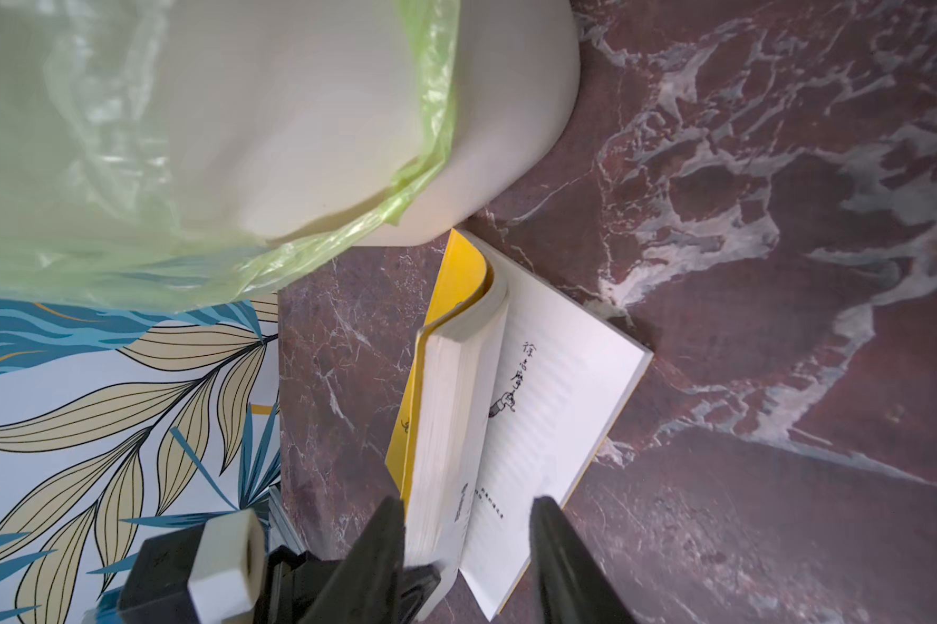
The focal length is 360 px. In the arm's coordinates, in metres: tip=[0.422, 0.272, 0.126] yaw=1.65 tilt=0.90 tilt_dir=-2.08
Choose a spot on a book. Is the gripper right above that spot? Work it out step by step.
Book: pixel (524, 378)
Spot straight below the gripper: (636, 420)
Gap right in the image ≈ -0.065 m
Gap up in the image ≈ 0.010 m
Image right, in the arm's axes = (cos(yaw), sin(yaw)) = (cos(1.65), sin(1.65)) = (-0.079, 0.997)
Image up, in the arm's axes = (-sin(yaw), cos(yaw)) = (-0.997, -0.079)
Move = gap right × image right + gap up × image up = -0.065 × (-0.079, 0.997) + 0.010 × (-0.997, -0.079) = (-0.005, -0.066) m
New position = tip + move = (0.422, 0.272) + (-0.005, -0.066) = (0.417, 0.206) m
Distance to move = √((-0.005)² + (-0.066)²) = 0.066 m
Lined up (within 0.02 m)? 0.066 ≥ 0.02, so no
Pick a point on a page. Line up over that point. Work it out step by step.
Page: pixel (570, 363)
Spot straight below the gripper: (636, 420)
Gap right in the image ≈ -0.032 m
Gap up in the image ≈ 0.023 m
Image right, in the arm's axes = (cos(yaw), sin(yaw)) = (cos(1.65), sin(1.65)) = (-0.079, 0.997)
Image up, in the arm's axes = (-sin(yaw), cos(yaw)) = (-0.997, -0.079)
Move = gap right × image right + gap up × image up = -0.032 × (-0.079, 0.997) + 0.023 × (-0.997, -0.079) = (-0.020, -0.034) m
New position = tip + move = (0.422, 0.272) + (-0.020, -0.034) = (0.402, 0.238) m
Distance to move = √((-0.020)² + (-0.034)²) = 0.039 m
Lined up before moving (within 0.02 m)? 0.039 ≥ 0.02, so no
